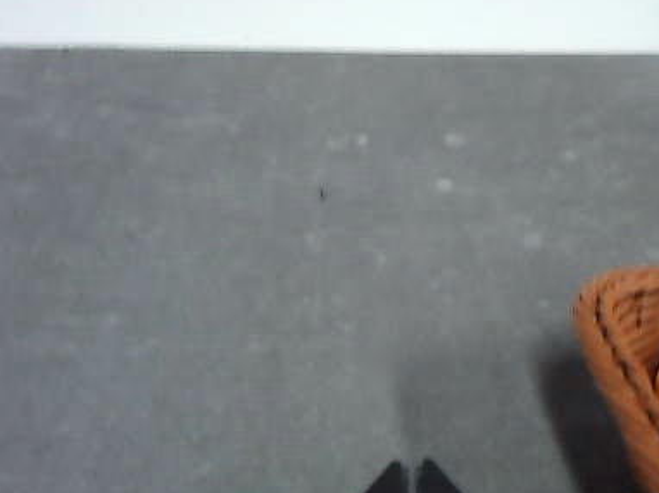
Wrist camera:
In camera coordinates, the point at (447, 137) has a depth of 57.0 centimeters.
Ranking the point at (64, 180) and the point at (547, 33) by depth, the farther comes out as the point at (547, 33).
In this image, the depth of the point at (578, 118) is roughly 60.2 centimeters.
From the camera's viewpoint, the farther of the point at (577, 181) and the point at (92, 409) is the point at (577, 181).
